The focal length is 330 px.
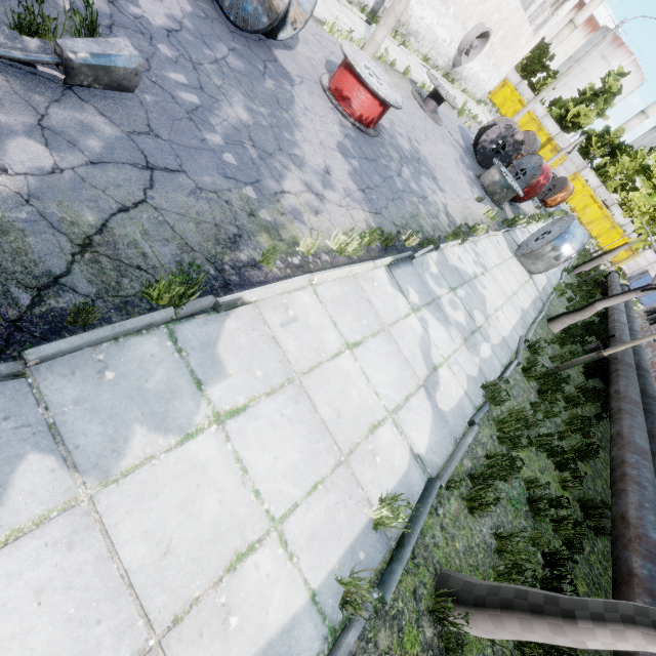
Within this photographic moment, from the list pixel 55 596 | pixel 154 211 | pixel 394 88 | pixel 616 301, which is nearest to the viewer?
pixel 55 596

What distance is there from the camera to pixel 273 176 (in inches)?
201

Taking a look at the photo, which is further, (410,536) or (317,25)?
(317,25)

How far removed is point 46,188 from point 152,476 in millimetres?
2666

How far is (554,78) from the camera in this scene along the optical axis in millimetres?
49875

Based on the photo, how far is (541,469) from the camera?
600cm

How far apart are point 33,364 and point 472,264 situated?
9061 millimetres

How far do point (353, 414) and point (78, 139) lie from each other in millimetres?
4099

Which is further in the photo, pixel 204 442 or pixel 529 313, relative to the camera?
pixel 529 313

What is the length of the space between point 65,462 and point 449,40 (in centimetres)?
2812

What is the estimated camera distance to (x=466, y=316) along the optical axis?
7113 mm

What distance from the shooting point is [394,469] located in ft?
12.6

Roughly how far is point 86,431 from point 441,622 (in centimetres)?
369

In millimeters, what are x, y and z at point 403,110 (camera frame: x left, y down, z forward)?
(-2780, -8036, 12102)

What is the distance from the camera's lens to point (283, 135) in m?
5.88

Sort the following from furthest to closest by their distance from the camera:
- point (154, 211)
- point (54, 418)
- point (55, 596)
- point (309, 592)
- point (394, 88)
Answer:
point (394, 88) → point (154, 211) → point (309, 592) → point (54, 418) → point (55, 596)

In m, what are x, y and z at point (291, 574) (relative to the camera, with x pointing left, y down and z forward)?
(0.30, 2.01, 2.68)

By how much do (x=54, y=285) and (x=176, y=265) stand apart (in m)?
1.01

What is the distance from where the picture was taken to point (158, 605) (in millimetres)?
2098

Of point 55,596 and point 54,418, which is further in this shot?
point 54,418

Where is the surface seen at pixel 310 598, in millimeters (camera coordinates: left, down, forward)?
(147, 2207, 2680)

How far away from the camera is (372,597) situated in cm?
286

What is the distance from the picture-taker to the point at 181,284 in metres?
3.05
